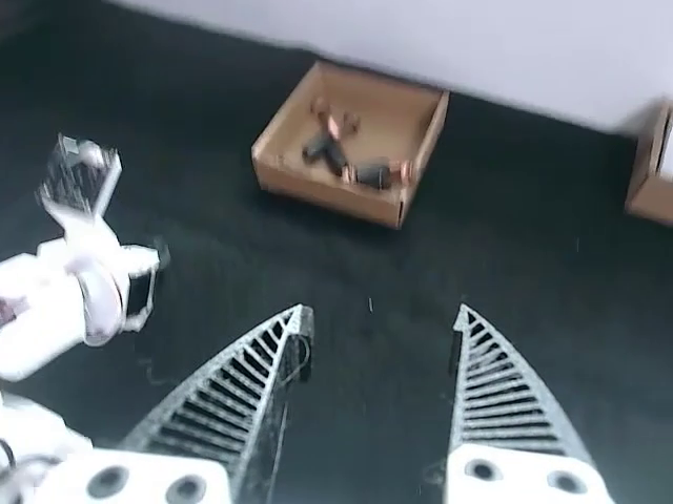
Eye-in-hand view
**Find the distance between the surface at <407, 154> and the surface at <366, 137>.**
Approximately 51 mm.

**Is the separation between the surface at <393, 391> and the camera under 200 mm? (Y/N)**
N.

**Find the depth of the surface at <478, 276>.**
406 mm from the camera.

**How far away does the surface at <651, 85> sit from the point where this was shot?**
I'd estimate 466 mm.

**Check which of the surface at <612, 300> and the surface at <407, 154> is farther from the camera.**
The surface at <407, 154> is more distant.

